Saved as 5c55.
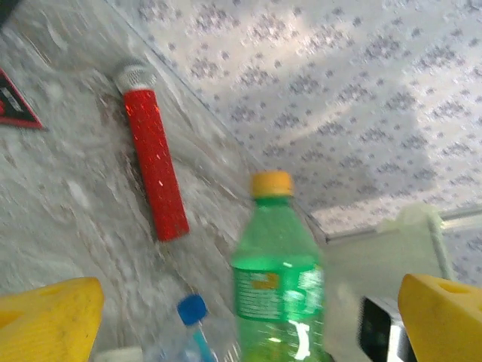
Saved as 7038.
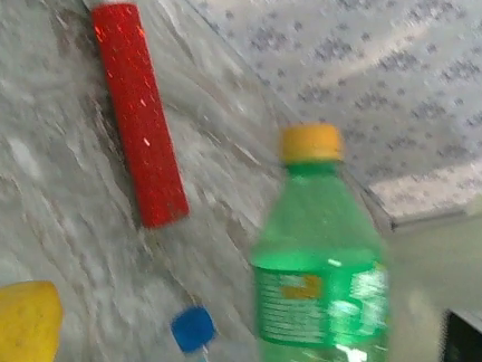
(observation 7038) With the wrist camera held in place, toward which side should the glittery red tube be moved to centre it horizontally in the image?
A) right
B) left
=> A
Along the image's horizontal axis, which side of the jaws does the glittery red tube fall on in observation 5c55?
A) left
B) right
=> A
